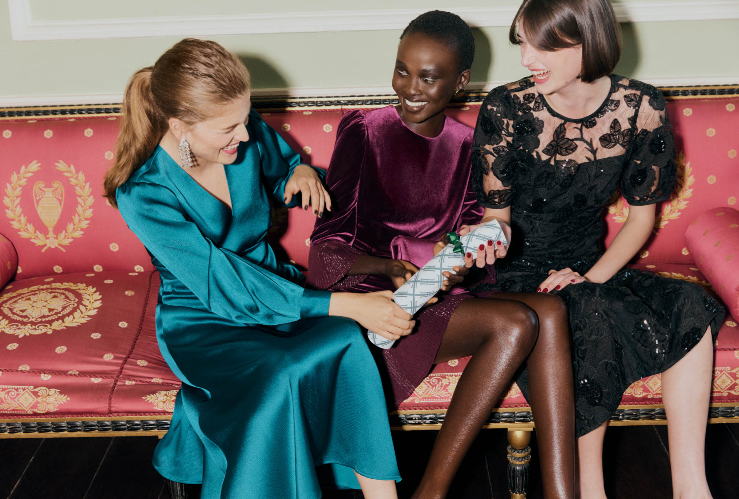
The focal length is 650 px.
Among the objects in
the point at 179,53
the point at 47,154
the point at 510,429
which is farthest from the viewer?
the point at 47,154

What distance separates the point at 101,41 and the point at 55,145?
40 cm

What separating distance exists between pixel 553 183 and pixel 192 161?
3.26ft

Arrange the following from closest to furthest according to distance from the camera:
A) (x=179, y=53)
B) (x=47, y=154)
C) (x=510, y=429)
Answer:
(x=179, y=53) < (x=510, y=429) < (x=47, y=154)

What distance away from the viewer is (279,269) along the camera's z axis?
1935 mm

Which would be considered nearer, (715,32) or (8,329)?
(8,329)

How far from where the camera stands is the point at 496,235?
157 cm

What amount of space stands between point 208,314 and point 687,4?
189 cm

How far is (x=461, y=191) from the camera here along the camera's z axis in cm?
196

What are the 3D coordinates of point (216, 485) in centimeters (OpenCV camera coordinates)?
(-35, 55, 150)

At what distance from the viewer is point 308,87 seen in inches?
90.0

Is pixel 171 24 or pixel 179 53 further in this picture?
pixel 171 24

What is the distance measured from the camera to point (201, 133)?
154 centimetres

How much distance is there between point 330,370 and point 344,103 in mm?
1095

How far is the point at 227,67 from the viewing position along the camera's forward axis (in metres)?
1.49

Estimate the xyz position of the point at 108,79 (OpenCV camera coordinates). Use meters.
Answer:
(-0.91, -0.59, 2.26)

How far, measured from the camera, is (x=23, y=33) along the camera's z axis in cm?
219

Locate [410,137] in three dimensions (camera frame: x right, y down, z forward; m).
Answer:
(0.12, -0.33, 1.87)

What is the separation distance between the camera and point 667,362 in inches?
63.6

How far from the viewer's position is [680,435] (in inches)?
63.4

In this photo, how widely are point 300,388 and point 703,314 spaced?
99 centimetres

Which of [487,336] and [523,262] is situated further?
[523,262]

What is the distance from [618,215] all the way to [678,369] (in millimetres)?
692
